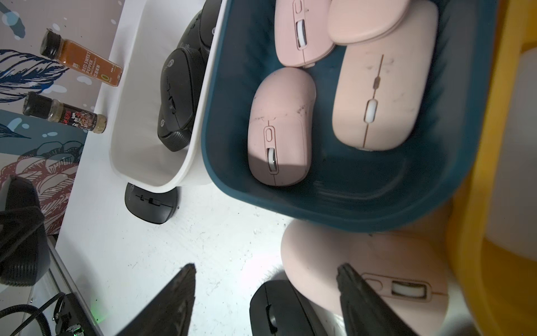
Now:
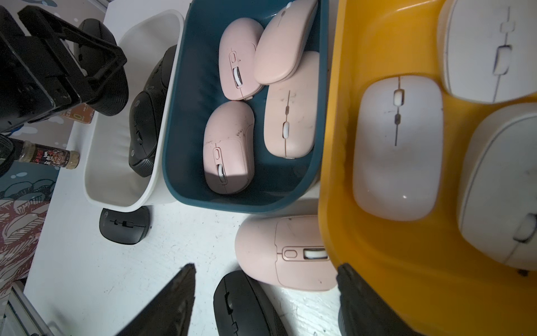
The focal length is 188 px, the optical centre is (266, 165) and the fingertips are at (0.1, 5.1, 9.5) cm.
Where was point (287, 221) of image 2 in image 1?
[367, 238]
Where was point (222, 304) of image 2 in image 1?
[262, 317]
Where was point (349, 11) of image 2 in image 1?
out of view
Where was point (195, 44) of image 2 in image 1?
out of view
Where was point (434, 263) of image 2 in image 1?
out of view
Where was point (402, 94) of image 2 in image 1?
out of view
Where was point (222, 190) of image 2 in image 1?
[270, 180]
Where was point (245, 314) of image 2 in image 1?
out of view
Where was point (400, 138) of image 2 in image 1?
out of view
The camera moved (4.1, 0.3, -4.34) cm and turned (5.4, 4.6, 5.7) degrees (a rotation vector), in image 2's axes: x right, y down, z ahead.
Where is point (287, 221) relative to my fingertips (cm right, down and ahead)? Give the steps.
Same point in image 1: (367, 238)
Lens distortion: small
With the camera's turn undone = (367, 238) rotated by (-5.4, -4.6, -5.7) degrees = (359, 246)
Shift in x = 359 − 287 = 72 px
Pixels from centre = 359 − 266 = 93 px
Depth = (focal length × move right − pixels from centre × move ahead) ÷ shift = (188 × 4.1 − 93 × (-4.34)) ÷ 72 = (770.8 − (-403.62)) ÷ 72 = 1174.42 ÷ 72 = 16.3 cm
Right of the camera ≈ 1.8 cm
Down from the camera ≈ 4.5 cm
From the fingertips = (right, down, depth) − fingertips = (1.8, 4.5, 16.3) − (0.1, 5.1, 9.5) = (1.7, -0.6, 6.8) cm
Would the fingertips close on that exact spot? no
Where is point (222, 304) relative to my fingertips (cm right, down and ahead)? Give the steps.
Same point in image 1: (262, 317)
Lens distortion: small
With the camera's turn undone = (262, 317) rotated by (-5.4, -4.6, -5.7) degrees = (263, 349)
Shift in y = 349 − 304 = 45 px
Pixels from centre = 349 − 165 = 184 px
Depth = (focal length × move down − pixels from centre × move ahead) ÷ shift = (188 × 0.3 − 184 × (-4.34)) ÷ 45 = (56.4 − (-798.56)) ÷ 45 = 854.96 ÷ 45 = 19.0 cm
Right of the camera ≈ -4.5 cm
Down from the camera ≈ 13.0 cm
From the fingertips = (right, down, depth) − fingertips = (-4.5, 13.0, 19.0) − (0.1, 5.1, 9.5) = (-4.6, 7.9, 9.5) cm
Would the fingertips close on that exact spot? no
